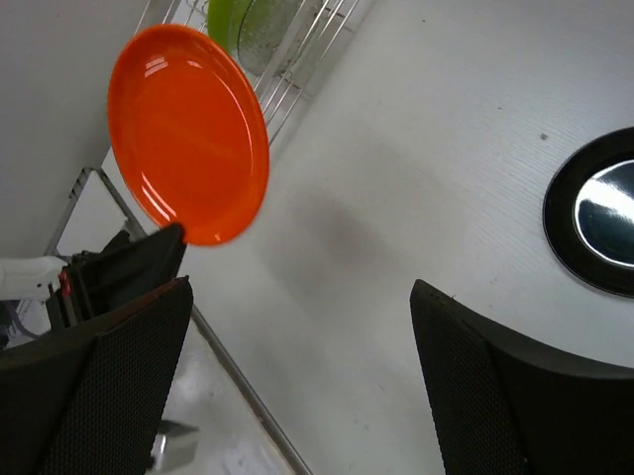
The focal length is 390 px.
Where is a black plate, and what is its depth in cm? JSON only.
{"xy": [588, 203], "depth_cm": 35.5}
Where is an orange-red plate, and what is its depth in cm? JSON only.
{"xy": [190, 141], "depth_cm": 29.4}
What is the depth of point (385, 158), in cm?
48.3
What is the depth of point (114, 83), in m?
0.288
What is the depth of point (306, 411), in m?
0.512
